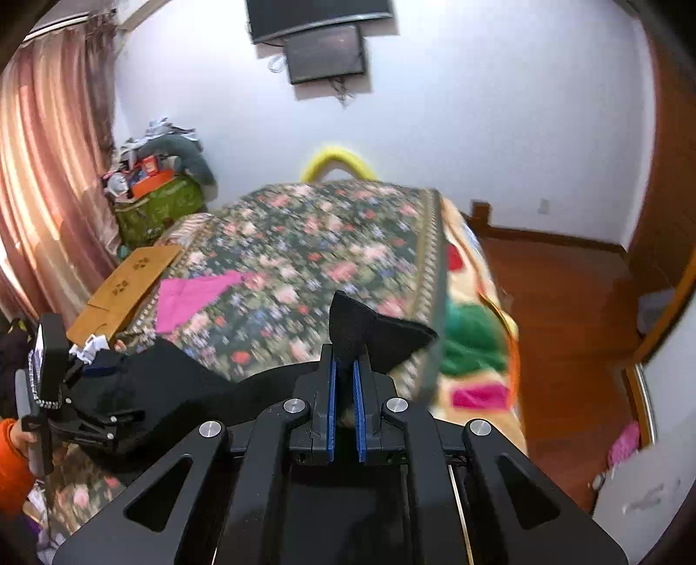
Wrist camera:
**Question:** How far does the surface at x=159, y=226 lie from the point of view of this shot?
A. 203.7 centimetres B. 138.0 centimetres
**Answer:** B. 138.0 centimetres

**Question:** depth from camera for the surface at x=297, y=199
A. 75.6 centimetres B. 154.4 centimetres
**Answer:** A. 75.6 centimetres

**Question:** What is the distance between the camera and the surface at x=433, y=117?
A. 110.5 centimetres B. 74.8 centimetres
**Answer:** A. 110.5 centimetres

